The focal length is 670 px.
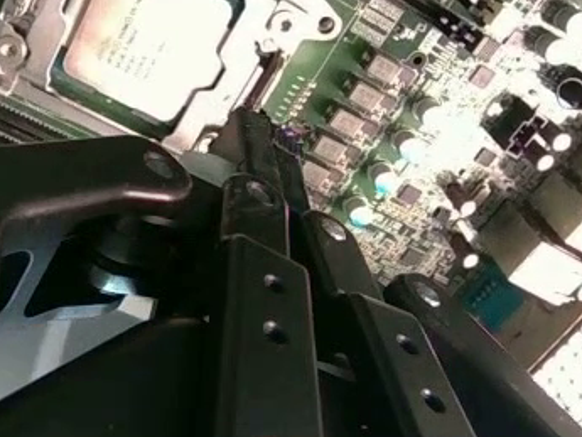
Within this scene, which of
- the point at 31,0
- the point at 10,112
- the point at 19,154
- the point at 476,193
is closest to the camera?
the point at 19,154

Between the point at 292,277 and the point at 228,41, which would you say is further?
the point at 228,41

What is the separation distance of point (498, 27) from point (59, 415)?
0.560 ft

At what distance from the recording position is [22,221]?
0.083 meters

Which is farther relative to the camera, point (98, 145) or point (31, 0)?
point (31, 0)

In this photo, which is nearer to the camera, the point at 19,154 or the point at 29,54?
the point at 19,154

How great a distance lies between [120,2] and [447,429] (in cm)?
15.1

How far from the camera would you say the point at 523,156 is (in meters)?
0.234

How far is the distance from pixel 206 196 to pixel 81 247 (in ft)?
0.082

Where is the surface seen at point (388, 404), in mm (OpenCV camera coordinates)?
(11, 22, 83)

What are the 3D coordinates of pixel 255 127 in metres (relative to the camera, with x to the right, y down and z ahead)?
(-0.008, -0.021, 0.152)

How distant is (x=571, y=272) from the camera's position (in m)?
0.227

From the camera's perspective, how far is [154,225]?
0.106 meters

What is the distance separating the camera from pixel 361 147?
0.228 metres

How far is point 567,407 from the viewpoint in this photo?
0.727 feet

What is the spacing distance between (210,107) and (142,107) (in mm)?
21

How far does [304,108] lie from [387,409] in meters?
0.148

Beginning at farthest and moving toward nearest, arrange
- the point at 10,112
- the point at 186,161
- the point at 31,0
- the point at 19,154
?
1. the point at 10,112
2. the point at 31,0
3. the point at 186,161
4. the point at 19,154

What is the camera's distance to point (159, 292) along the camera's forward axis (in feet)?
0.363

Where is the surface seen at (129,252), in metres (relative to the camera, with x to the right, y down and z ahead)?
(-0.026, 0.005, 0.105)

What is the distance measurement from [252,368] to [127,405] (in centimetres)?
1.4

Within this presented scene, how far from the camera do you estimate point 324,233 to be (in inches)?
4.89

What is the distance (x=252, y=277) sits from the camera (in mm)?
92
